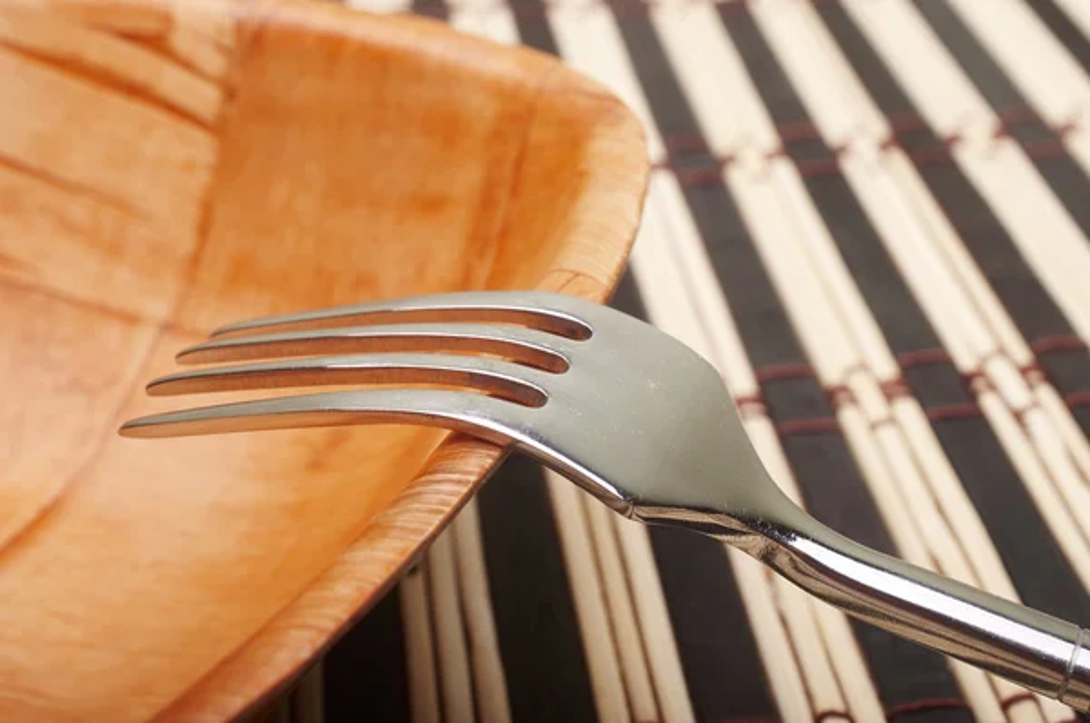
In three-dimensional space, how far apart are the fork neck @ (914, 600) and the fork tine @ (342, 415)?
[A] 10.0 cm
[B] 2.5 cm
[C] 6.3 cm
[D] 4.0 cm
C
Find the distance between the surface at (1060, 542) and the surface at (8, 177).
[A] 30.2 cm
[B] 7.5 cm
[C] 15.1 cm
C
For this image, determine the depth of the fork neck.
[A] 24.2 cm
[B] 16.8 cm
B
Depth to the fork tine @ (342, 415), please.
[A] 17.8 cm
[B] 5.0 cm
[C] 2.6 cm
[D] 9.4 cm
A
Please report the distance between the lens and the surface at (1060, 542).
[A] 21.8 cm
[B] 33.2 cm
A
